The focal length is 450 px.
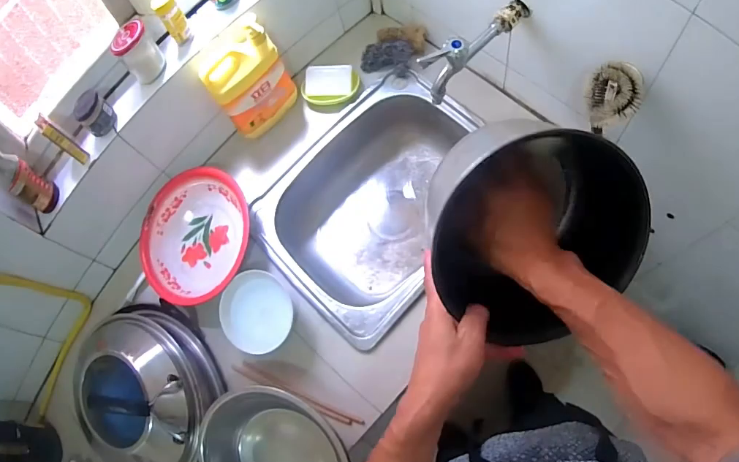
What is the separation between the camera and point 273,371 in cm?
76.7

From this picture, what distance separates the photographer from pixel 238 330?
72.3cm

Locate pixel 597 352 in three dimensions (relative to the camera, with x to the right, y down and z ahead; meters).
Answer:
(0.198, 0.116, 0.359)

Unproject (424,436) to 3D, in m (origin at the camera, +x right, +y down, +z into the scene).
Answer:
(0.039, 0.189, 0.381)

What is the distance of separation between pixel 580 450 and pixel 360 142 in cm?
69.5

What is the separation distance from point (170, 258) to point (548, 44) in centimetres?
80.2

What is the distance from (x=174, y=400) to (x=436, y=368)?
1.704 ft

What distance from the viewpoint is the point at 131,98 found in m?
0.71

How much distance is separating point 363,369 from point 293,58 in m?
0.62

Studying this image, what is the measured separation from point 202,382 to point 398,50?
2.450ft

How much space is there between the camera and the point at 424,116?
3.092 feet

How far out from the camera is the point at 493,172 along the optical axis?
0.43 metres

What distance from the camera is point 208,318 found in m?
0.80

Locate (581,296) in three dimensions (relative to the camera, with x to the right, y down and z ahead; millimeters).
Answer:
(188, 64, 372)

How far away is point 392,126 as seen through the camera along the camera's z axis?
3.055ft

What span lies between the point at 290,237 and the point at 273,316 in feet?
0.61

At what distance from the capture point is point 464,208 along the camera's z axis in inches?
17.01

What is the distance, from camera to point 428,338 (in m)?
0.42
